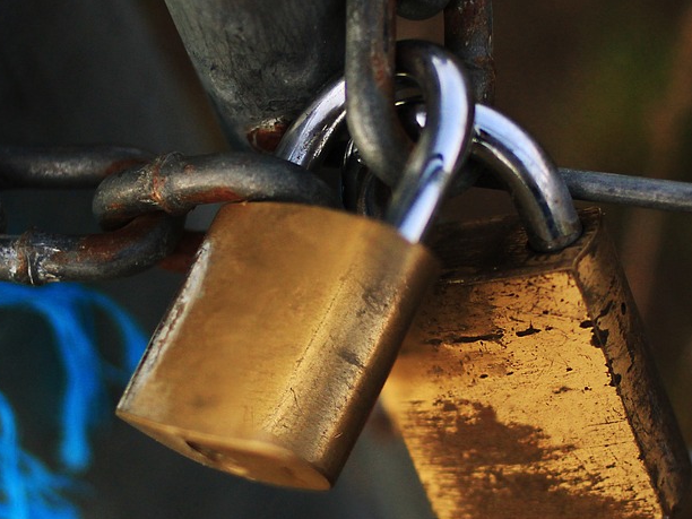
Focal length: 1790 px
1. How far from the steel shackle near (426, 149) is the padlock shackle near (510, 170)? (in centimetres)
1.8 centimetres
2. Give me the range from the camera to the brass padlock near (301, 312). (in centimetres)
24.4 centimetres
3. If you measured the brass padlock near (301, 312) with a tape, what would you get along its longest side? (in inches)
2.5 inches
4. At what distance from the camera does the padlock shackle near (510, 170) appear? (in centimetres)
25.7 centimetres
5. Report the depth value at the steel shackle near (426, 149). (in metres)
0.244 metres
